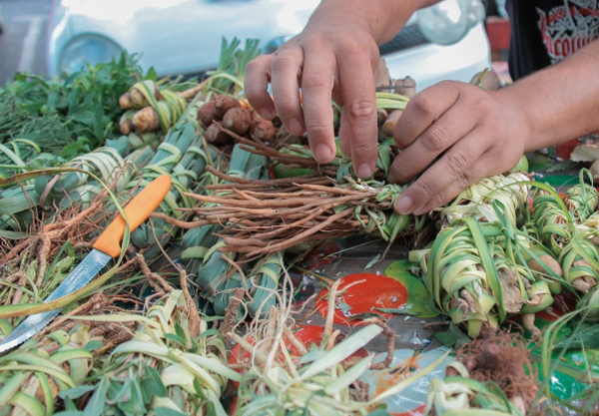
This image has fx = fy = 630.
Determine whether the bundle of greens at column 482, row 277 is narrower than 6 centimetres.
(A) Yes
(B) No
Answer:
B
